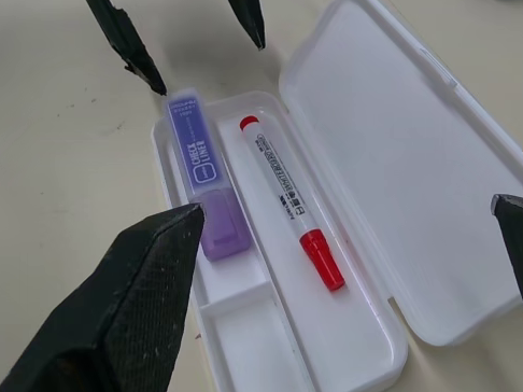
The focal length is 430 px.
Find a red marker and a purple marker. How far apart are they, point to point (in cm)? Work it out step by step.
Red marker: at (311, 238), depth ≈ 23.2 cm
Purple marker: at (225, 238), depth ≈ 22.8 cm
Gap in the image plane ≈ 4.6 cm
Depth gap = 23.2 - 22.8 = 0.4 cm
Straight-line distance = sqrt(gap in the image plane^2 + depth gap^2) = sqrt(4.6^2 + 0.4^2) = 4.6 cm
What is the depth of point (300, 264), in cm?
23.1
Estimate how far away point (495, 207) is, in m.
0.10
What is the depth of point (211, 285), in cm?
22.7
